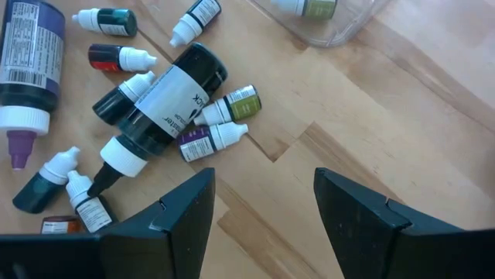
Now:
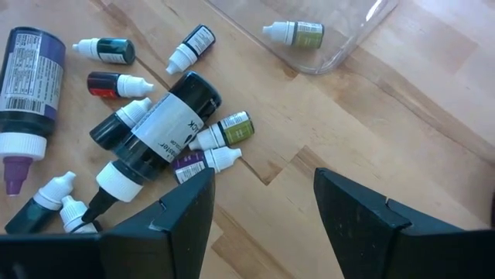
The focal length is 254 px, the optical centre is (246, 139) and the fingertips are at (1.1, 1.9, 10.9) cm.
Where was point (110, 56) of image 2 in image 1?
[111, 27]
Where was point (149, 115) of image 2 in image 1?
[153, 89]
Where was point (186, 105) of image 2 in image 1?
[191, 78]
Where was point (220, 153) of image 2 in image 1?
[226, 128]
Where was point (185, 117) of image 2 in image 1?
[189, 91]
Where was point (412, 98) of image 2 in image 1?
[429, 74]
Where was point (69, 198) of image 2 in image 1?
[75, 173]
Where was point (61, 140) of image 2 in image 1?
[64, 115]
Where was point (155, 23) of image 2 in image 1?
out of view
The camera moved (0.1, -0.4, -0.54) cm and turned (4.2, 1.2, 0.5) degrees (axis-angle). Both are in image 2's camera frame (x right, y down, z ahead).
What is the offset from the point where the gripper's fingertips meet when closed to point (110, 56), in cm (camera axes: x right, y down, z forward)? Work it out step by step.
Same point in image 1: (111, 27)
Lens distortion: small
Corrected for the turn = (111, 27) rotated by (-4.2, -1.2, -0.5) degrees = (107, 49)
Shift in y = 49 - 56 = -7 px, too small to triangulate
Estimated depth: about 20.1 cm
Right of the camera: about -10.9 cm
Down from the camera: about -6.7 cm
From the fingertips = (right, down, depth) - fingertips = (-10.9, -6.7, 20.1) - (1.1, 1.9, 10.9) = (-12.0, -8.6, 9.2) cm
Between the fingers? no
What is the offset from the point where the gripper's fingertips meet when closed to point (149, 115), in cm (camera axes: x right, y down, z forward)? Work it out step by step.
Same point in image 1: (153, 89)
Lens distortion: small
Corrected for the turn = (153, 89) rotated by (-4.2, -1.2, -0.5) degrees = (148, 109)
Shift in y = 109 - 115 = -6 px, too small to triangulate
Estimated depth: about 16.6 cm
Right of the camera = (x - centre x) * depth / focal length = (149 - 246) * 16.6 / 254 = -6.3 cm
Down from the camera = (y - centre y) * depth / focal length = (115 - 139) * 16.6 / 254 = -1.6 cm
From the fingertips = (right, down, depth) - fingertips = (-6.3, -1.6, 16.6) - (1.1, 1.9, 10.9) = (-7.4, -3.5, 5.7) cm
Between the fingers? no
